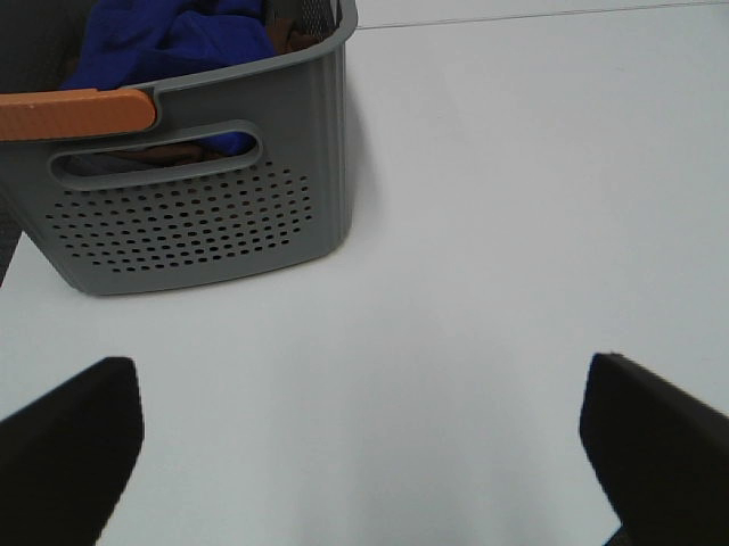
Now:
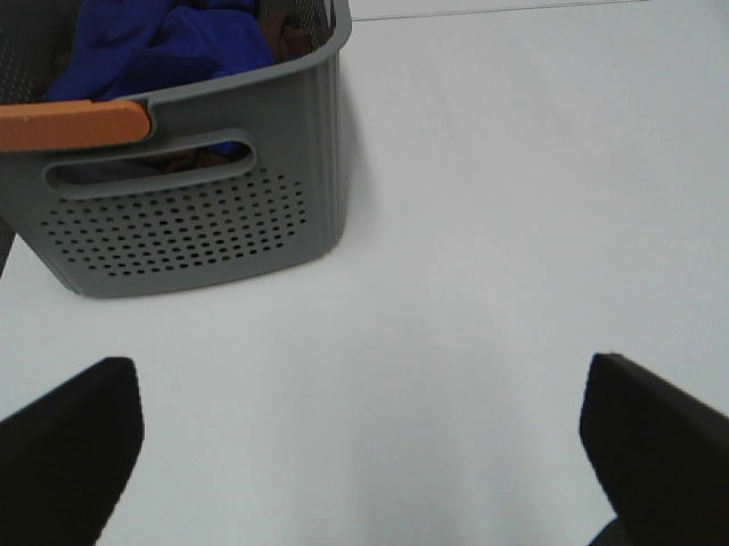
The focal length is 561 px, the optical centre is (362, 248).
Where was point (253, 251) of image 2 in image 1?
[258, 248]
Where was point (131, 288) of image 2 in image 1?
[135, 285]
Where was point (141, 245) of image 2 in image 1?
[146, 239]
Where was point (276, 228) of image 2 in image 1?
[281, 224]
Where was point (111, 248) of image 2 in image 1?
[115, 243]
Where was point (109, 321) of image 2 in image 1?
[113, 319]
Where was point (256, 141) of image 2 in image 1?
[262, 133]
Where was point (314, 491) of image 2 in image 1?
[318, 490]
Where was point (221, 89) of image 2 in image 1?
[227, 77]
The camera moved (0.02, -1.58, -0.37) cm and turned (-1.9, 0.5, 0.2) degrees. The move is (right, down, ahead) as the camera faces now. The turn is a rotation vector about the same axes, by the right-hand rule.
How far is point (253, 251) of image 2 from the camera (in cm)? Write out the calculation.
In image 1: (258, 248)
Lens distortion: small
With the camera's turn undone = (258, 248) rotated by (1.9, -0.5, -0.2) degrees = (253, 230)
Disparity in y = 230 - 251 = -21 px
Pixels from centre = 230 - 248 = -18 px
Depth = (focal length · move down - pixels from centre · move ahead) / disparity = (561 · (-1.58) - (-18) · (-0.37)) / (-21) = (-886.38 - 6.66) / (-21) = -893.04 / (-21) = 42.5 cm
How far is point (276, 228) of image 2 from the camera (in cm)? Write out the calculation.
In image 1: (281, 224)
Lens distortion: small
With the camera's turn undone = (281, 224) rotated by (1.9, -0.5, -0.2) degrees = (276, 206)
Disparity in y = 206 - 228 = -22 px
Pixels from centre = 206 - 248 = -42 px
Depth = (focal length · move down - pixels from centre · move ahead) / disparity = (561 · (-1.58) - (-42) · (-0.37)) / (-22) = (-886.38 - 15.54) / (-22) = -901.92 / (-22) = 41.0 cm
